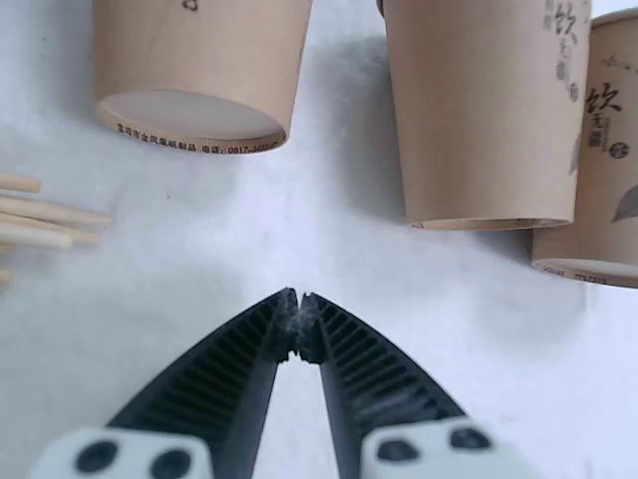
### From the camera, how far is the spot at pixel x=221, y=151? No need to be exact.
0.17 meters

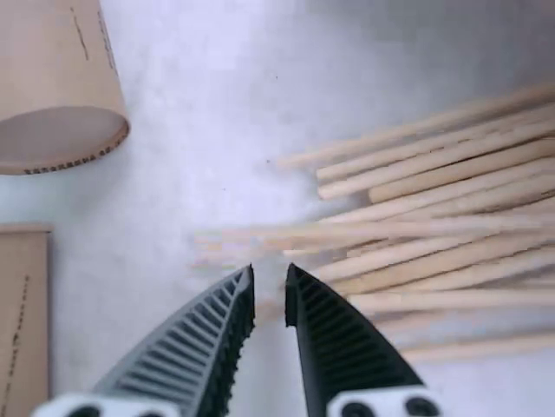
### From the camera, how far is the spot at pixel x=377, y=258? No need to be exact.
0.14 meters

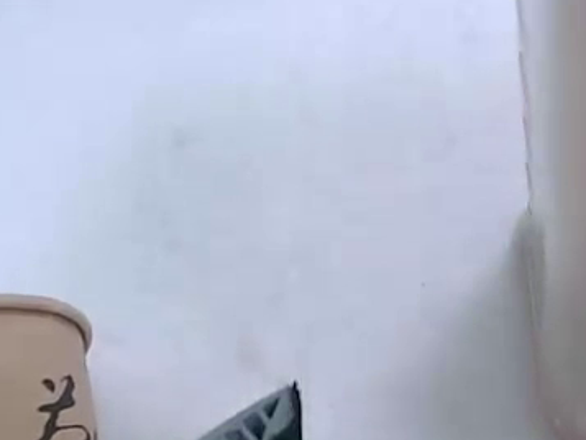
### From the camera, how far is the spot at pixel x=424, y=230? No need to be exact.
0.19 meters

